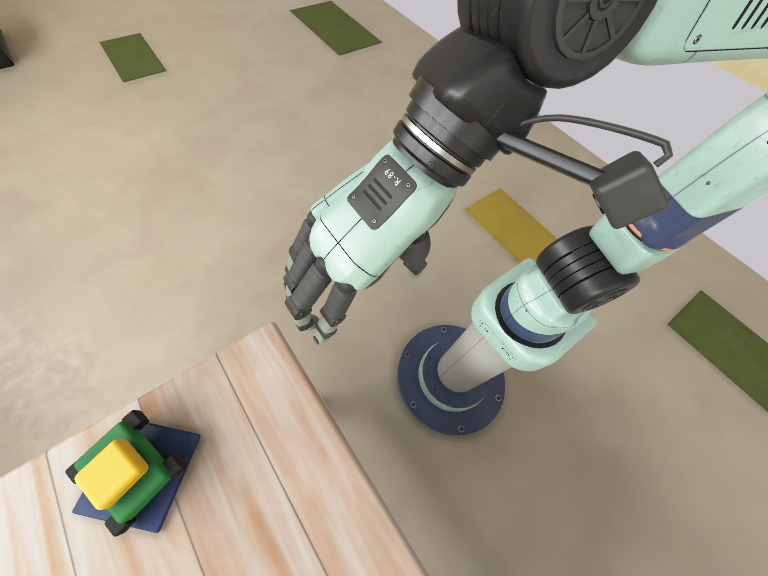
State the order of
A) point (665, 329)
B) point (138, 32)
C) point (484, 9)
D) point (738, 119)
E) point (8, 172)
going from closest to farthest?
1. point (484, 9)
2. point (738, 119)
3. point (665, 329)
4. point (8, 172)
5. point (138, 32)

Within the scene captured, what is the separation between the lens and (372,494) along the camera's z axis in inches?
19.96

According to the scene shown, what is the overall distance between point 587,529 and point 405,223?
1.580 metres

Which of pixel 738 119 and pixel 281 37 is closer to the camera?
pixel 738 119

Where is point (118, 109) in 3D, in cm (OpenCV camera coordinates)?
(-177.6, -119.4, 208.5)

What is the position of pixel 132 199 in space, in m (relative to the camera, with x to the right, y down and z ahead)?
(-1.415, -0.498, 1.753)

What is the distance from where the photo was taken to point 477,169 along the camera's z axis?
2.061 meters

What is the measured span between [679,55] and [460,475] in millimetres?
1392

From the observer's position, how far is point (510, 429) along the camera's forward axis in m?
1.336

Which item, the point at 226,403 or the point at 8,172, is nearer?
the point at 226,403

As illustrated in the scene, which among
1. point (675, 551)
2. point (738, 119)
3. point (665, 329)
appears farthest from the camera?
point (665, 329)

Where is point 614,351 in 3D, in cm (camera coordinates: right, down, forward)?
(113.5, 31.3, 153.5)

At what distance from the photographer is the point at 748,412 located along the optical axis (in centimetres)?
144.2

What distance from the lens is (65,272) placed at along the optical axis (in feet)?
4.999

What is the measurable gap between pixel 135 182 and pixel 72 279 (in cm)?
64.9

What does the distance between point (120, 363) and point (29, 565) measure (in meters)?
1.113

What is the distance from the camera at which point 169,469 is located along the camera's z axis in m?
0.466

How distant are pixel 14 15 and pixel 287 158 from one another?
277.5 centimetres

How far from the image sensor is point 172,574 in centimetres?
44.6

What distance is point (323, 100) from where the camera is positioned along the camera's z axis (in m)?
2.283

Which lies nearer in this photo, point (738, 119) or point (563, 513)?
point (738, 119)

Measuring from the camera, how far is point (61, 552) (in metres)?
0.448

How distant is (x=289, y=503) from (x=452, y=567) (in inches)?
38.69
